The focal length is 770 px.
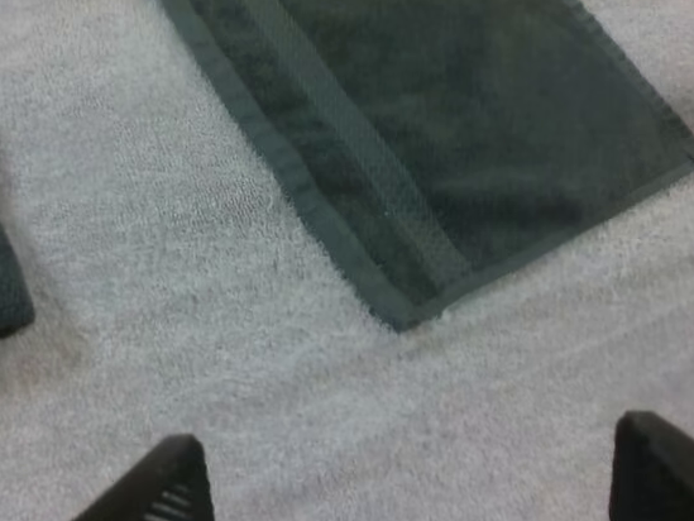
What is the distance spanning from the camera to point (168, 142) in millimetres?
389

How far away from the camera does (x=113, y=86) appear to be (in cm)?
39.9

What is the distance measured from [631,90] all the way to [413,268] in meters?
0.20

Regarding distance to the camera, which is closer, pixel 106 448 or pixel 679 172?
pixel 106 448

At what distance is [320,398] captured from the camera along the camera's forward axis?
34.5cm

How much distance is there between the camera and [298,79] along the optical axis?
16.63 inches

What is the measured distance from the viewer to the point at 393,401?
0.35 m

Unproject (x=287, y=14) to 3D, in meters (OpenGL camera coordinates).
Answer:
(-0.033, 0.139, -0.441)

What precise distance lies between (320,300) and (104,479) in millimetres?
121

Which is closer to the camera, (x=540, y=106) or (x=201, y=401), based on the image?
(x=201, y=401)

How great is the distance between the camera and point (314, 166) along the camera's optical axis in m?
0.40

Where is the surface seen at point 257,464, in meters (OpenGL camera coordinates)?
(-0.038, -0.087, -0.328)

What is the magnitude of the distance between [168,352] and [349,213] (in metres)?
0.11

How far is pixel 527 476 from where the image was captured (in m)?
0.35

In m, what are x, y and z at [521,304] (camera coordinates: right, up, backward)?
(0.088, -0.022, -0.387)

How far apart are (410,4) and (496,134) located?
9.6 centimetres

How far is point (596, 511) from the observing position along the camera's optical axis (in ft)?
1.14

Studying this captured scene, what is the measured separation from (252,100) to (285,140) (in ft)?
0.10

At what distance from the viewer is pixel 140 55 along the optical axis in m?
0.41

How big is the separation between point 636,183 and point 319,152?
184 mm
